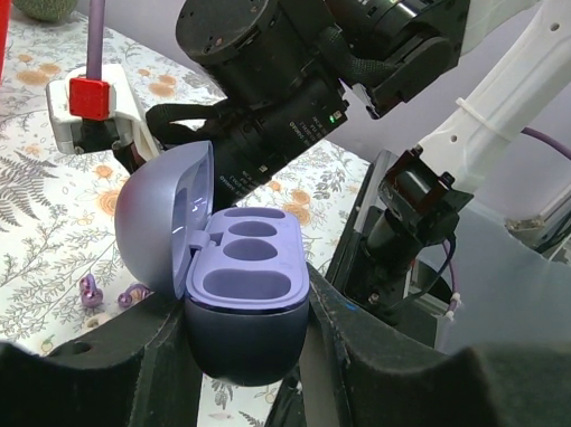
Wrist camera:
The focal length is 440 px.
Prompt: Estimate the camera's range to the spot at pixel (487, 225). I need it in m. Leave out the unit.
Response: 0.746

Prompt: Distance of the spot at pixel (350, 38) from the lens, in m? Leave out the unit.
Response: 0.268

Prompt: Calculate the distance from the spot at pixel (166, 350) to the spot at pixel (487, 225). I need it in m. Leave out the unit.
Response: 0.756

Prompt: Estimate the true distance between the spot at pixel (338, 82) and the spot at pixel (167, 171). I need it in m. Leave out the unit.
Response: 0.196

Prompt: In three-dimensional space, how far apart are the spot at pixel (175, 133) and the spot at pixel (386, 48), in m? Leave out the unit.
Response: 0.140

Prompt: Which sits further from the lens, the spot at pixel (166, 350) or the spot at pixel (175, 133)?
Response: spot at pixel (175, 133)

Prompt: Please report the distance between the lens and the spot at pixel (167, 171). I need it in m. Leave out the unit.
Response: 0.098

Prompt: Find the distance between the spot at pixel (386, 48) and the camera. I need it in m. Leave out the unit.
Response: 0.253

